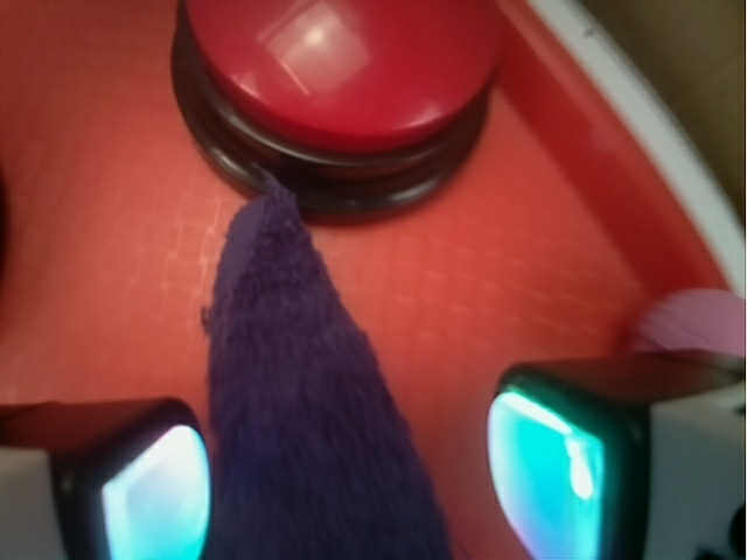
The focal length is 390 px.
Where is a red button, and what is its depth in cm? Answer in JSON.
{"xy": [339, 75], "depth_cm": 7.8}
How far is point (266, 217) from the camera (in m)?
0.088
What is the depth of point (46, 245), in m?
0.094
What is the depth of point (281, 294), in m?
0.084
